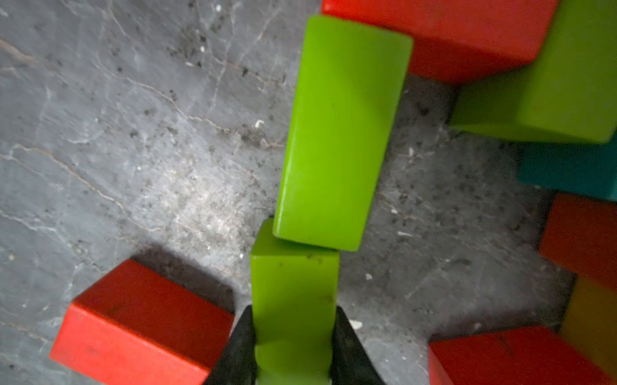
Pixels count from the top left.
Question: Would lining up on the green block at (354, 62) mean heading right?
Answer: yes

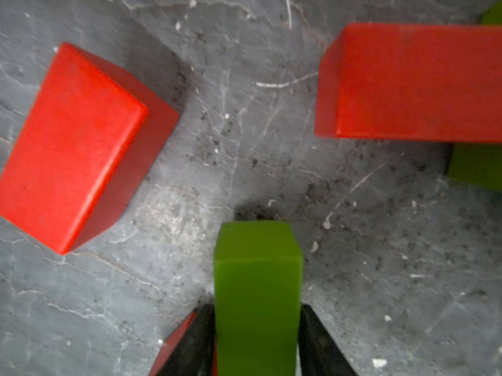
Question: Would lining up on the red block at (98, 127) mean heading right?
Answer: no

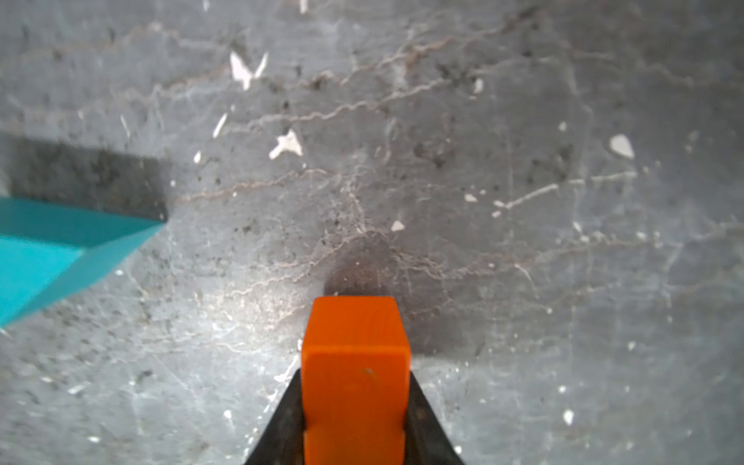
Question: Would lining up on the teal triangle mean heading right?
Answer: no

